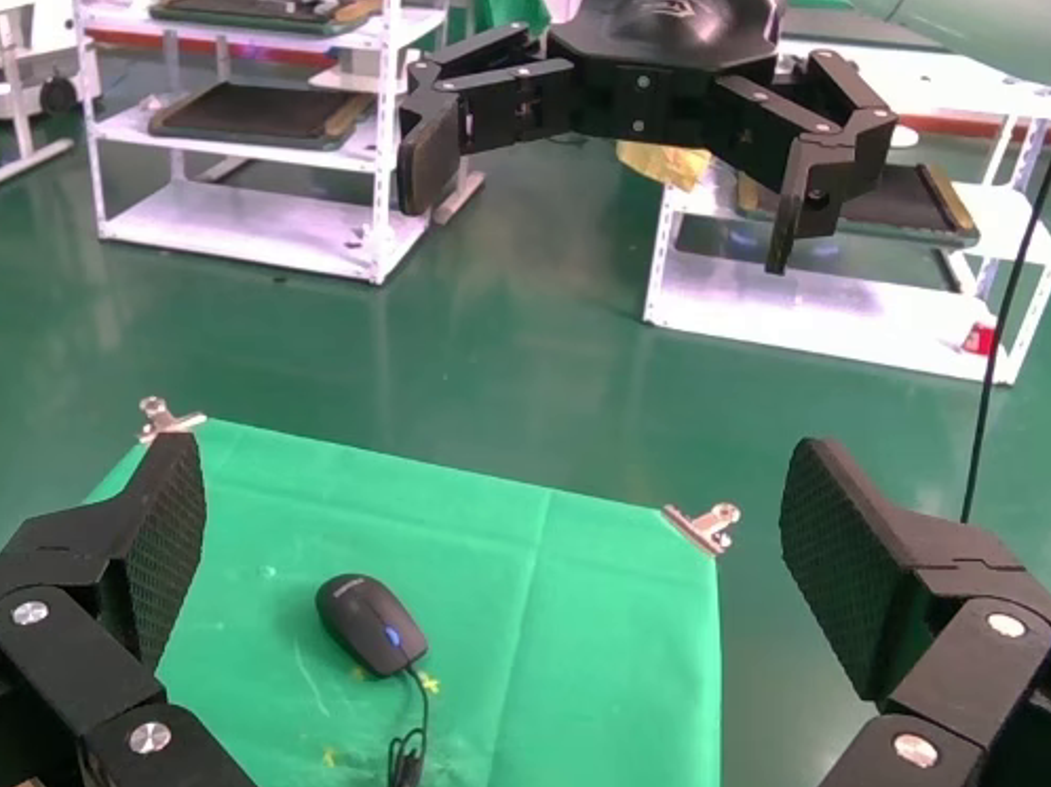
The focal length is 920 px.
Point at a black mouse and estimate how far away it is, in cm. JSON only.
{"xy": [370, 623], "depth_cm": 74.8}
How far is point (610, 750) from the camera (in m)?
0.69
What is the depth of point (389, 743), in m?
0.69
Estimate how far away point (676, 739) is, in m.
0.70
